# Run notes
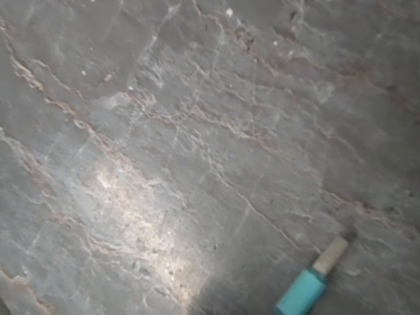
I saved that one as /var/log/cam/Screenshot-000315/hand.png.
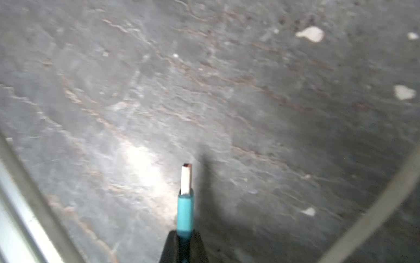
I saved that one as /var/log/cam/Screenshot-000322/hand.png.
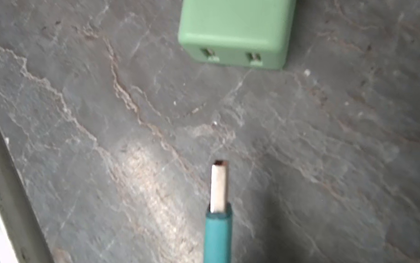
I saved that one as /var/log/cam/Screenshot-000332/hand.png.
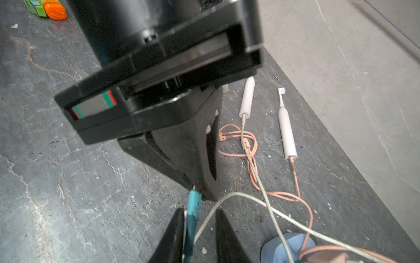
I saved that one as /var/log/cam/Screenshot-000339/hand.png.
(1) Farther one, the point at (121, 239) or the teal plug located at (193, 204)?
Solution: point at (121, 239)
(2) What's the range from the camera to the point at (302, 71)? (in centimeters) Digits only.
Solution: 50.0
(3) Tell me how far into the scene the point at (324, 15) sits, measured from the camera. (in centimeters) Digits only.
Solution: 42.4
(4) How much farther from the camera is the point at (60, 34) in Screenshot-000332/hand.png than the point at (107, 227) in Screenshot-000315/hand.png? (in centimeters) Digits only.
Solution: 3.6
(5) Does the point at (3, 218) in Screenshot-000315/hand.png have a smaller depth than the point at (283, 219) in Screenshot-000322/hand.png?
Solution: No.
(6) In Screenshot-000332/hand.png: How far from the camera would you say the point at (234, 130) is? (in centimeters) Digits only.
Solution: 12.9
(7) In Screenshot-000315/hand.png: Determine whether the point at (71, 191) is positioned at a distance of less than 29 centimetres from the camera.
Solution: Yes.
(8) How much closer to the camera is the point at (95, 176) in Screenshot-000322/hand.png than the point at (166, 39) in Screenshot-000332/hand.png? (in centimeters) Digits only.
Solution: 2.7
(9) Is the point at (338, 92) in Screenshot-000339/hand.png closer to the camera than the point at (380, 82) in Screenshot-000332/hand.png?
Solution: No.
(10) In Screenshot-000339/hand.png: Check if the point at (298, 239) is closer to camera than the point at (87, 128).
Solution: No.
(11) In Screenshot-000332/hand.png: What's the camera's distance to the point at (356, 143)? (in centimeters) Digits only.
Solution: 11.7
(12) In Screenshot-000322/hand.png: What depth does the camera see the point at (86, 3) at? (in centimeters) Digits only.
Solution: 12.8
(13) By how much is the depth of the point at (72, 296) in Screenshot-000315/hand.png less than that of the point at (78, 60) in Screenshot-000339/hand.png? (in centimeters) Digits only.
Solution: 13.8
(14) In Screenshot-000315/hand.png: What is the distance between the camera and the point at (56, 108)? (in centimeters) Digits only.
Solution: 12.9
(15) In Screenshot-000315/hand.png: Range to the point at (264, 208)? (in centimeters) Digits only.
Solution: 11.0
